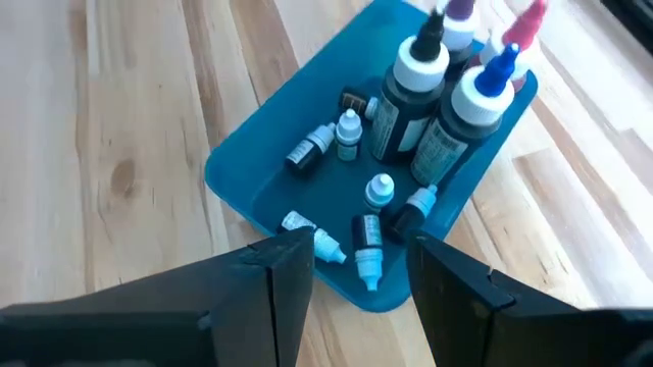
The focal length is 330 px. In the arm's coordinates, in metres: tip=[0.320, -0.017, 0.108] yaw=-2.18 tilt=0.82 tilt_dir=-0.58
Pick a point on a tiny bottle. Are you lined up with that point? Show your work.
Tiny bottle: at (365, 223)
Where the gripper would land, going straight down: (354, 292)
Error right in the picture ≈ 0.007 m
Error up in the picture ≈ 0.040 m
Picture right, in the arm's axes = (cos(yaw), sin(yaw)) = (cos(-2.18), sin(-2.18)) = (-0.572, -0.820)
Picture up, in the arm's axes = (-sin(yaw), cos(yaw)) = (0.820, -0.572)
Move = error right × picture right + error up × picture up = 0.007 × (-0.572, -0.820) + 0.040 × (0.820, -0.572) = (0.029, -0.029) m
Target = tip + move = (0.320, -0.017) + (0.029, -0.029) = (0.349, -0.046) m
Length of the move = √(0.029² + (-0.029)²) = 0.041 m
Lined up (within 0.02 m)? 0.041 ≥ 0.02, so no
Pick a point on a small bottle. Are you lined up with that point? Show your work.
Small bottle: at (302, 159)
Where the gripper would land, going straight down: (354, 292)
Error right in the picture ≈ -0.035 m
Error up in the picture ≈ 0.087 m
Picture right, in the arm's axes = (cos(yaw), sin(yaw)) = (cos(-2.18), sin(-2.18)) = (-0.572, -0.820)
Picture up, in the arm's axes = (-sin(yaw), cos(yaw)) = (0.820, -0.572)
Move = error right × picture right + error up × picture up = -0.035 × (-0.572, -0.820) + 0.087 × (0.820, -0.572) = (0.091, -0.021) m
Target = tip + move = (0.320, -0.017) + (0.091, -0.021) = (0.411, -0.038) m
Length of the move = √(0.091² + (-0.021)²) = 0.093 m
Lined up (within 0.02 m)? 0.093 ≥ 0.02, so no
